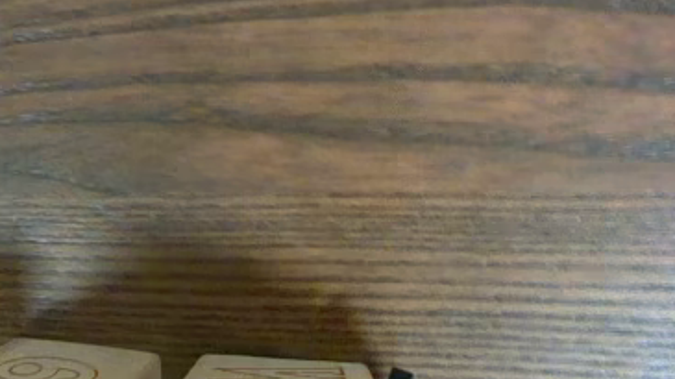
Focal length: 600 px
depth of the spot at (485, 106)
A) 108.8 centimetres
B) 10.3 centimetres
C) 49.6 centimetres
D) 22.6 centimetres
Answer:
B
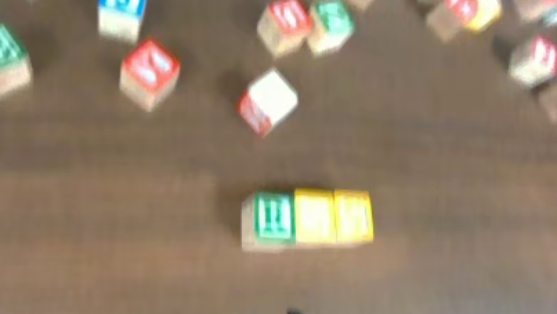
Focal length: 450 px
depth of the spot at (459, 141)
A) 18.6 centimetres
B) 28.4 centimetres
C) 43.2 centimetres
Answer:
C
